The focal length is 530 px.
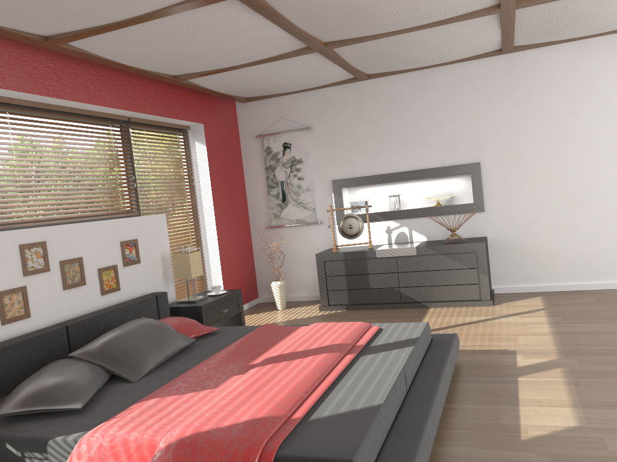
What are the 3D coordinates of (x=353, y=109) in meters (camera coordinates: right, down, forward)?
(0.50, -1.34, 5.89)

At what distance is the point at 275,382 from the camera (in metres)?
2.49

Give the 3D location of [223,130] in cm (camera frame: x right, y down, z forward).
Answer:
(-96, -114, 604)

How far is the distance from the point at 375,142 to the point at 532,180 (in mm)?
1654

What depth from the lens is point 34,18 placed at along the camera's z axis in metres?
2.94

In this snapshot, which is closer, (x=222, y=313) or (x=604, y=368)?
(x=604, y=368)

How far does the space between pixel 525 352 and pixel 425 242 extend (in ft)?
6.79

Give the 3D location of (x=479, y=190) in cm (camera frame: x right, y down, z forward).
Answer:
(176, -42, 549)

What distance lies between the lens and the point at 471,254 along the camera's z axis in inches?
199

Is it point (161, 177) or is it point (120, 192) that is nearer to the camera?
point (120, 192)

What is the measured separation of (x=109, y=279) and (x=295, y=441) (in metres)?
2.55

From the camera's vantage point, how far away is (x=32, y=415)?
255 cm

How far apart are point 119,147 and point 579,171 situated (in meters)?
4.31

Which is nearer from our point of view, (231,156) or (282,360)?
(282,360)

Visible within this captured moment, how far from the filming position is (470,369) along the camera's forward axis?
339 centimetres

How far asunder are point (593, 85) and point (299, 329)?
3760 mm

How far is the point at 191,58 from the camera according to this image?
13.0 ft

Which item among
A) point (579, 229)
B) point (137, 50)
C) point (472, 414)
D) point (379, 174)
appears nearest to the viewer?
point (472, 414)

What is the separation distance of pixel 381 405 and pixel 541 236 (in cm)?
380

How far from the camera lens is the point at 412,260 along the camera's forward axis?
5257 millimetres

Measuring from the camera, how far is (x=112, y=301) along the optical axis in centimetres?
402

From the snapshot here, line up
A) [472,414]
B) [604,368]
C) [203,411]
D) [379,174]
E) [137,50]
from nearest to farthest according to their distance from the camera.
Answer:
[203,411] < [472,414] < [604,368] < [137,50] < [379,174]

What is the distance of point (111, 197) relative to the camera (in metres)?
4.60
